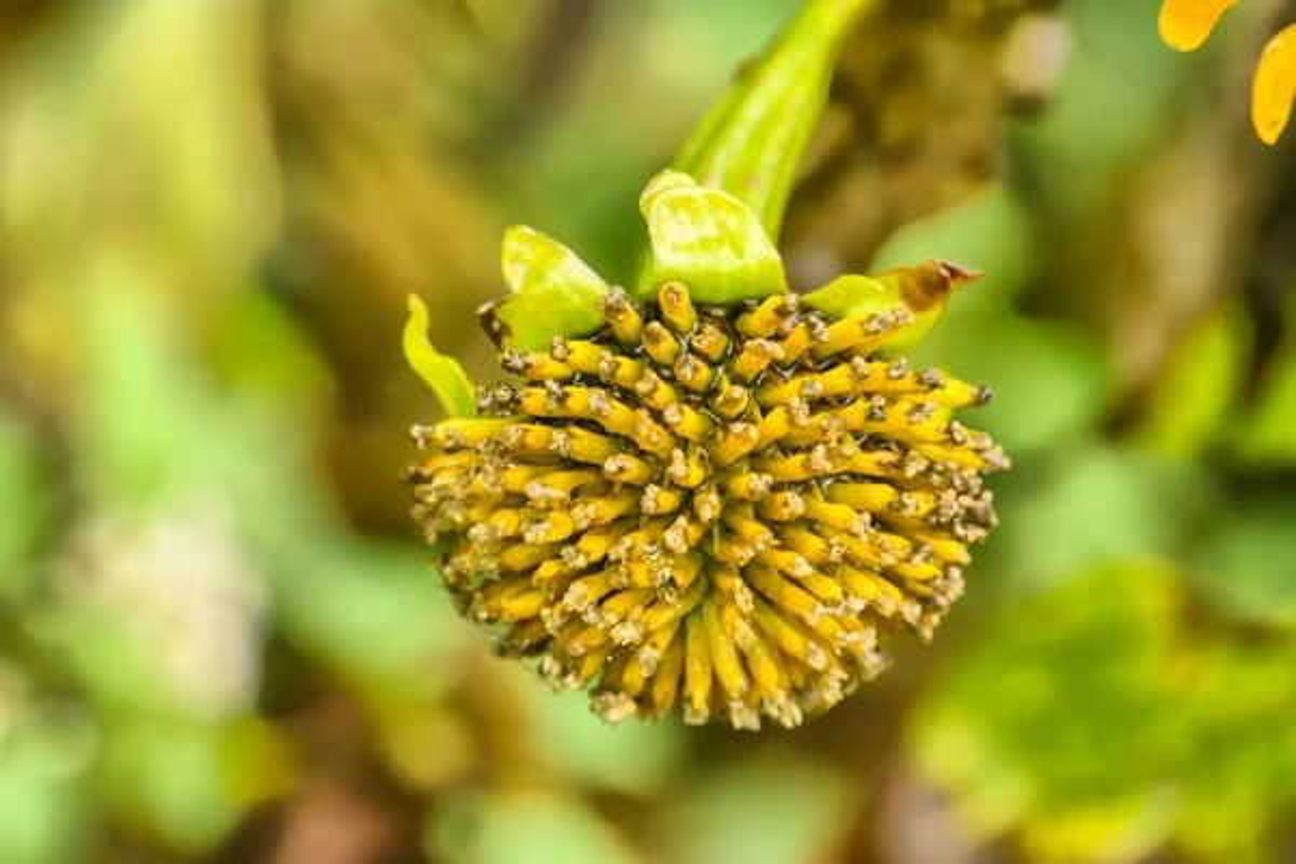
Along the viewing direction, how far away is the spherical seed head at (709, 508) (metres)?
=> 0.086 meters.
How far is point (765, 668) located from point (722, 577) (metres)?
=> 0.005 meters.
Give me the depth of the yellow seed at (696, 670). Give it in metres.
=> 0.089 meters.
